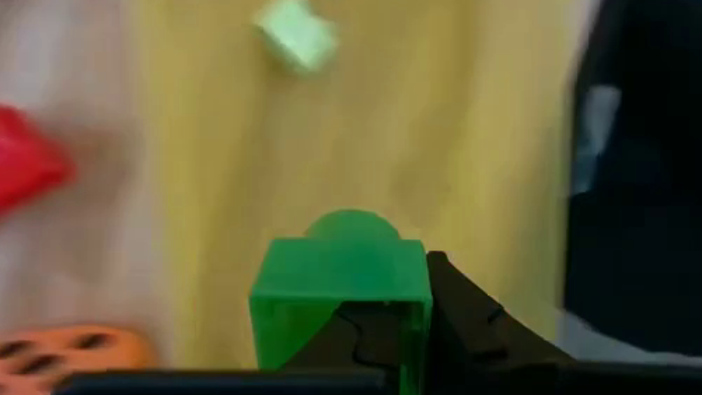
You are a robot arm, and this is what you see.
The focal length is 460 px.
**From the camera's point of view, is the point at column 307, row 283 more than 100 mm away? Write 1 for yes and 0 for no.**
0

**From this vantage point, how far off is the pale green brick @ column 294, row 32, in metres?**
about 0.205 m

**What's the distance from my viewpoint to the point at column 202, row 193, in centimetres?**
about 23.9 cm

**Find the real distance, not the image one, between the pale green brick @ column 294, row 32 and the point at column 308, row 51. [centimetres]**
about 1.0 cm

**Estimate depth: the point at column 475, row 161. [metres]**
about 0.281 m

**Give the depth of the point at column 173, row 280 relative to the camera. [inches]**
about 9.6 in

